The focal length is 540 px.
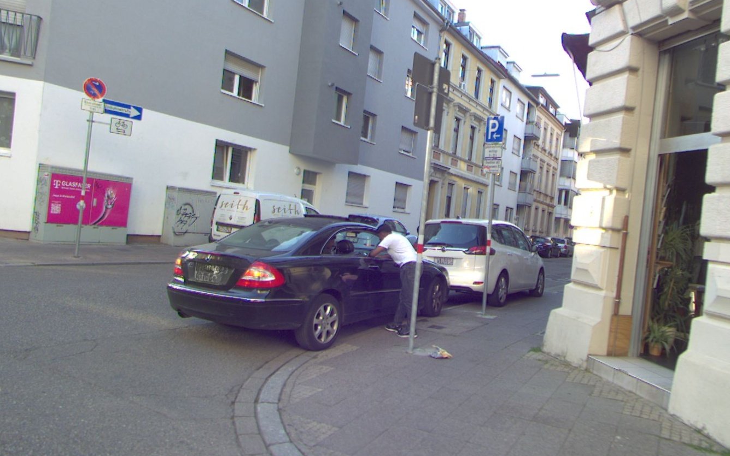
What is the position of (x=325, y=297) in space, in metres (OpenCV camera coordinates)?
(-0.44, 0.76, 6.17)

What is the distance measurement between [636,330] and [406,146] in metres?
21.9

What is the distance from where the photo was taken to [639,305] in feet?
18.2

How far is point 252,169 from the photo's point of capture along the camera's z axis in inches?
715

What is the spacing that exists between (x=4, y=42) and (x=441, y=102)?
10.9 m

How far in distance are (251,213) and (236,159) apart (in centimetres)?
765

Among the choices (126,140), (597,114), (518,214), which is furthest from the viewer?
(518,214)

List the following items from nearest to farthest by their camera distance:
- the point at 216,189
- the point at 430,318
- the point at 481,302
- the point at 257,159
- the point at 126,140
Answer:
1. the point at 430,318
2. the point at 481,302
3. the point at 126,140
4. the point at 216,189
5. the point at 257,159

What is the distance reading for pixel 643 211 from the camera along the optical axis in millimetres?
5524

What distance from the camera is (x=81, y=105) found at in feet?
43.0

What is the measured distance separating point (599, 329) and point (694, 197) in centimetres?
488

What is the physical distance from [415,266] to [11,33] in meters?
11.2

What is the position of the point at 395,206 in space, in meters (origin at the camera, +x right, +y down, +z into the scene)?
(1.51, -1.03, 26.59)

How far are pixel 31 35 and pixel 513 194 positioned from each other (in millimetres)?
35380

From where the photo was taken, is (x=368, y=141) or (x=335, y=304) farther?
(x=368, y=141)

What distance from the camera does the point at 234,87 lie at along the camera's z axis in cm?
2020

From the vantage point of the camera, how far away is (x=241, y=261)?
5581 mm

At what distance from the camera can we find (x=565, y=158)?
54143mm

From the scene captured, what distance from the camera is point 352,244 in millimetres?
7020

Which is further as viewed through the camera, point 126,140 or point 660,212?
point 126,140

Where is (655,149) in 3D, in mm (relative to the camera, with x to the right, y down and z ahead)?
(3087, -799, 5525)

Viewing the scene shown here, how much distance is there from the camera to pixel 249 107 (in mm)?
17527

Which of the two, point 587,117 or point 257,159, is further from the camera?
point 257,159
